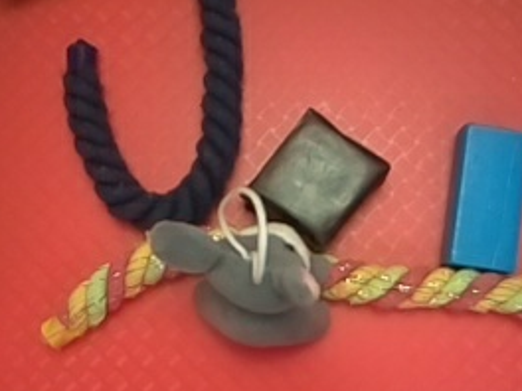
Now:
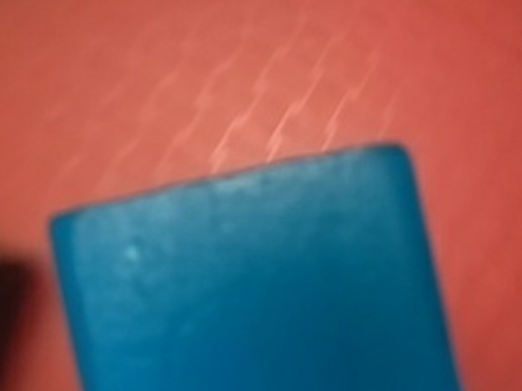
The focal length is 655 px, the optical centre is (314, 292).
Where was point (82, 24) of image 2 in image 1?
[410, 74]
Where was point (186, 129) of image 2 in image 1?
[447, 131]
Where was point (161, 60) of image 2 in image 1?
[442, 98]
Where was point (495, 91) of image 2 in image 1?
out of view
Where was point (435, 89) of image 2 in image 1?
out of view
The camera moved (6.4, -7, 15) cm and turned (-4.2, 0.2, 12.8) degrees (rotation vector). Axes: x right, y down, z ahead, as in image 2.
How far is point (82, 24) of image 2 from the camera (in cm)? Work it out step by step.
Same point in image 1: (410, 74)
Lens distortion: too large to triangulate
Estimated depth ≈ 13.2 cm
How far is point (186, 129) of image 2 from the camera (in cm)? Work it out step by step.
Same point in image 1: (447, 131)
Lens distortion: small
Corrected for the turn = (447, 131) rotated by (4.2, -0.2, -12.8) degrees = (402, 54)
Disparity in x = 402 − 186 = 216 px
Pixels from centre = 402 − 314 = 88 px
Depth = (focal length × move right − pixels from centre × move ahead) / disparity = (655 × 6.4 − 88 × 15) / 216 = (4192 − 1320) / 216 = 2872 / 216 = 13.3 cm
